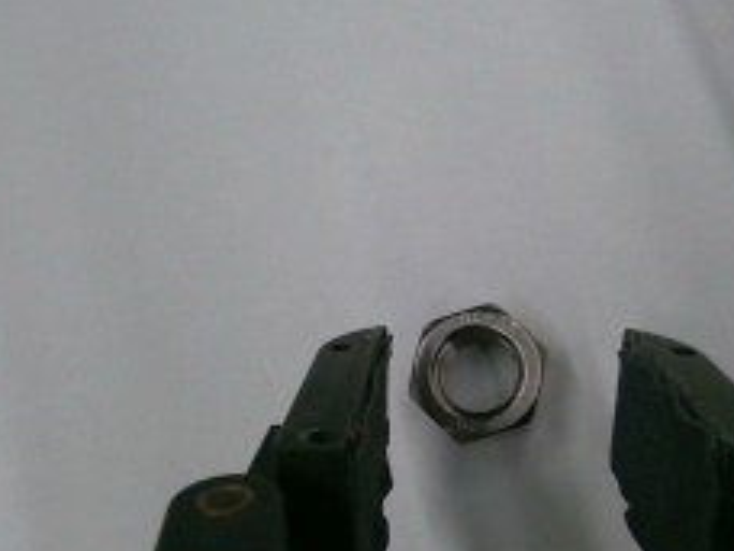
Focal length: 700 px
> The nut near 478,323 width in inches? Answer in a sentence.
A grasp on the nut near 478,323 requires a jaw opening of about 0.9 inches.
